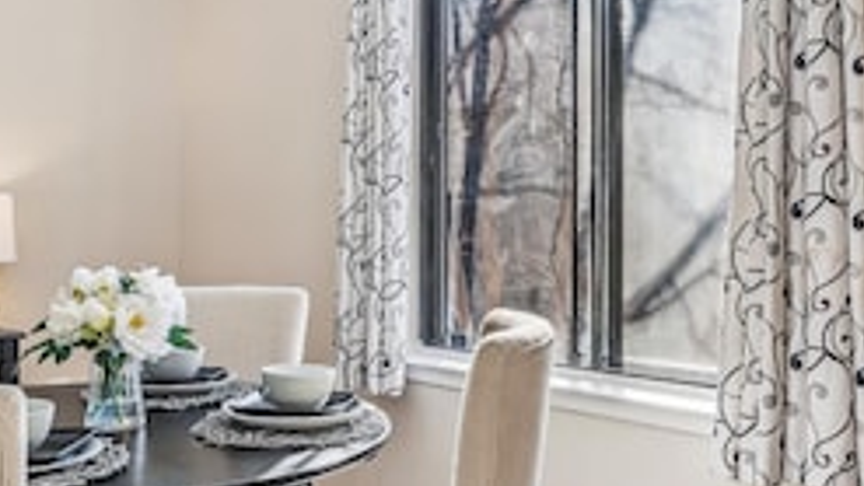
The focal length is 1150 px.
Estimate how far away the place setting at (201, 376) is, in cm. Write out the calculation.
Opposite edges: (143, 397), (242, 376)
Real size ≈ 22.3 cm
Size in the image = √((242 − 143)² + (397 − 376)²) = 101 px
Distance from the camera = focal length × real size / size in the image = 1150 × 22.3 / 101 = 253.9 cm
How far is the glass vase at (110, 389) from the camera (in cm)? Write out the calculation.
Opposite edges: (114, 354), (114, 436)
Real size ≈ 14.9 cm
Size in the image = 436 − 354 = 82 px
Distance from the camera = focal length × real size / size in the image = 1150 × 14.9 / 82 = 209.0 cm
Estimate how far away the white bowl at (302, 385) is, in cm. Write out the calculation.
Opposite edges: (259, 387), (336, 387)
Real size ≈ 14.2 cm
Size in the image = 336 − 259 = 77 px
Distance from the camera = focal length × real size / size in the image = 1150 × 14.2 / 77 = 212.1 cm
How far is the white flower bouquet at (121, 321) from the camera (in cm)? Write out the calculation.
Opposite edges: (27, 336), (194, 337)
Real size ≈ 29.3 cm
Size in the image = √((194 − 27)² + (337 − 336)²) = 167 px
Distance from the camera = focal length × real size / size in the image = 1150 × 29.3 / 167 = 201.8 cm
